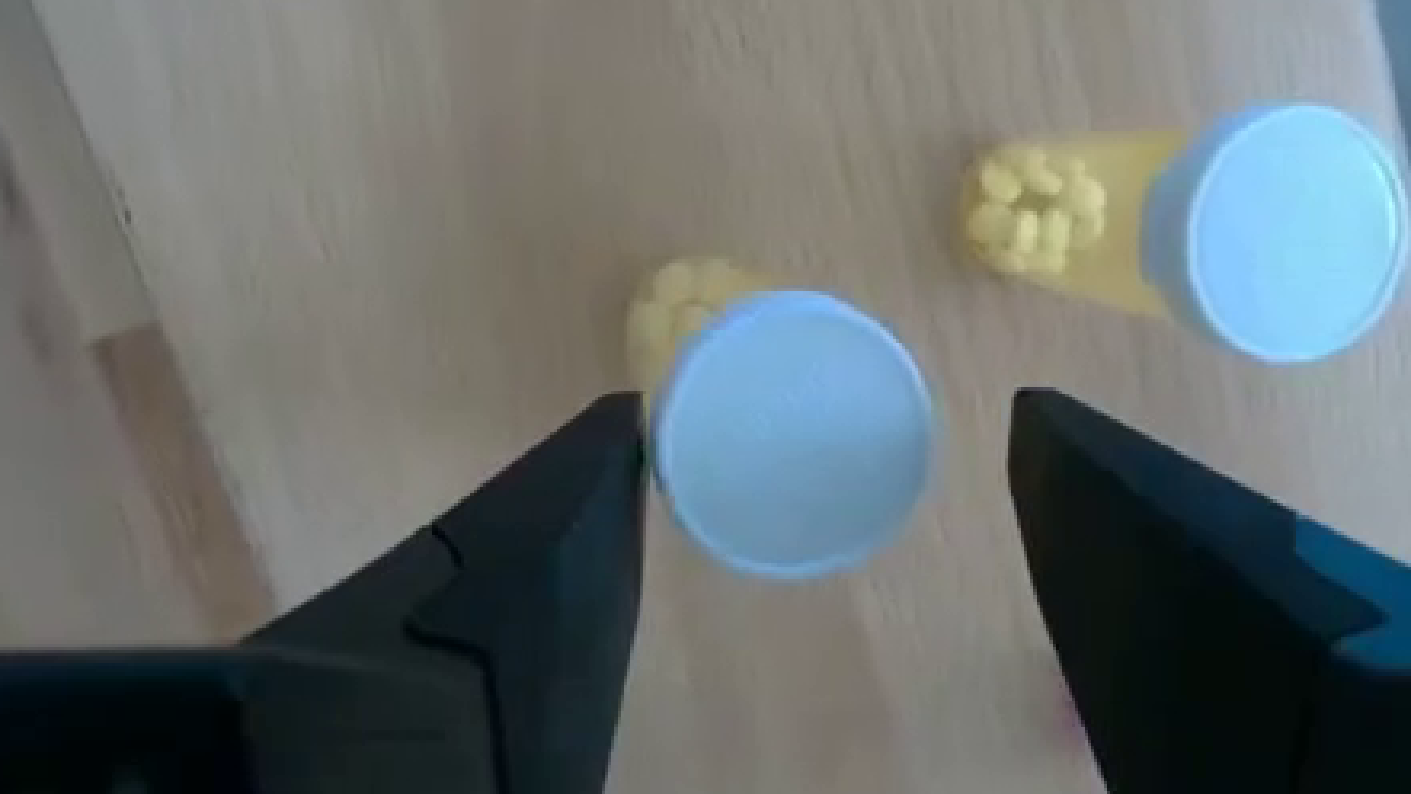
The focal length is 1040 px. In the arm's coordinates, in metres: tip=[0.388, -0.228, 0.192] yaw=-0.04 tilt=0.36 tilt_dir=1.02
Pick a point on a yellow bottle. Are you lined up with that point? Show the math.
Yellow bottle: at (791, 437)
Where the gripper would land: (846, 431)
Error right in the image ~ -0.009 m
Error up in the image ~ 0.003 m
Image right, in the arm's axes = (cos(yaw), sin(yaw)) = (cos(-0.04), sin(-0.04)) = (0.999, -0.040)
Image up, in the arm's axes = (-sin(yaw), cos(yaw)) = (0.040, 0.999)
Move = error right * image right + error up * image up = -0.009 * (0.999, -0.040) + 0.003 * (0.040, 0.999) = (-0.009, 0.003) m
New position = tip + move = (0.388, -0.228) + (-0.009, 0.003) = (0.379, -0.225) m
Length of the move = sqrt((-0.009)**2 + 0.003**2) = 0.009 m
Lined up (within 0.02 m)? 0.009 < 0.02, so yes
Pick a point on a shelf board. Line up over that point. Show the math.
Shelf board: at (343, 59)
Where the gripper would land: (846, 431)
Error right in the image ~ -0.059 m
Error up in the image ~ 0.044 m
Image right, in the arm's axes = (cos(yaw), sin(yaw)) = (cos(-0.04), sin(-0.04)) = (0.999, -0.040)
Image up, in the arm's axes = (-sin(yaw), cos(yaw)) = (0.040, 0.999)
Move = error right * image right + error up * image up = -0.059 * (0.999, -0.040) + 0.044 * (0.040, 0.999) = (-0.057, 0.046) m
New position = tip + move = (0.388, -0.228) + (-0.057, 0.046) = (0.331, -0.182) m
Length of the move = sqrt((-0.057)**2 + 0.046**2) = 0.073 m
Lined up before the move (within 0.02 m)? 0.073 >= 0.02, so no
